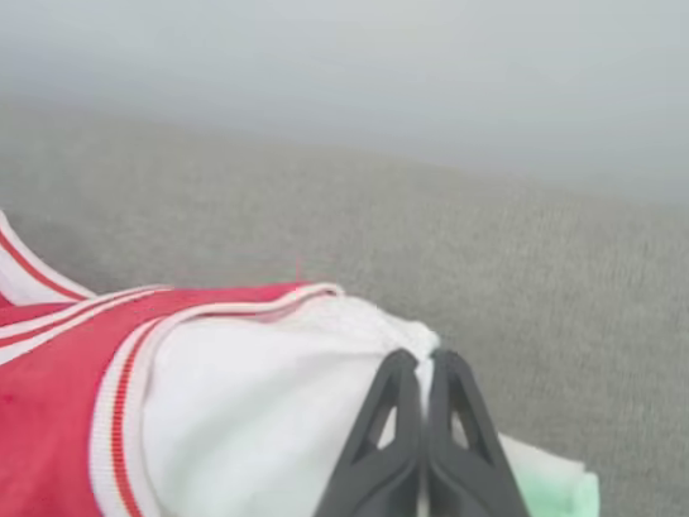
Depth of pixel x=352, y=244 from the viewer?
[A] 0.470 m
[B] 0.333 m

[B] 0.333 m

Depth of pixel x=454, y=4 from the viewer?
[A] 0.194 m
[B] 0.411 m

[B] 0.411 m

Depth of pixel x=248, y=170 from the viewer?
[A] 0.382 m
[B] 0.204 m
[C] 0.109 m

[A] 0.382 m

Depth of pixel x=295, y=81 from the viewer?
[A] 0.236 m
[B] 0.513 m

[B] 0.513 m

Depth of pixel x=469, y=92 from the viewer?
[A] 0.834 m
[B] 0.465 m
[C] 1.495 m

[B] 0.465 m

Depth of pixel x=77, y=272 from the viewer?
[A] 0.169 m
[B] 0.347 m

[B] 0.347 m

